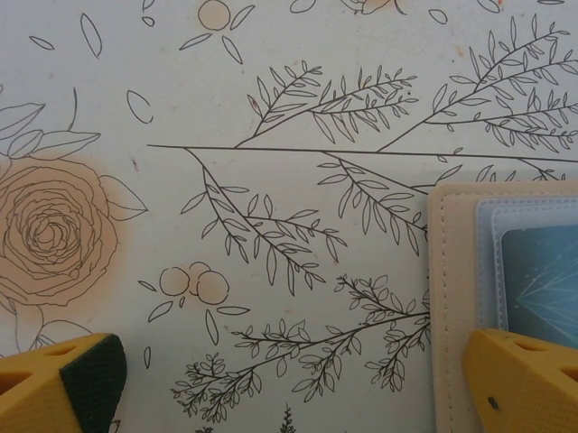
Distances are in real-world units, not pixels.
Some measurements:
Q1. What's the straight distance from point (133, 185) over to point (359, 72)?
A1. Roughly 7.2 centimeters.

Q2. Give me the range from the camera to point (242, 154).
A2. Roughly 10.0 centimeters.

Q3. What distance separates point (503, 60) from the camera?
A3. Roughly 10.4 centimeters.

Q4. In the actual world, point (242, 154) is how far from point (534, 50)?
A4. Roughly 9.2 centimeters.

Q5. I'd like to know the distance between point (267, 163) and point (503, 60).
A5. Roughly 7.6 centimeters.

Q6. What depth does the camera see point (359, 72) at?
A6. Roughly 10.2 centimeters.

Q7. Less than 24 centimeters between the lens and point (404, 132)? True or false?
A7. True.

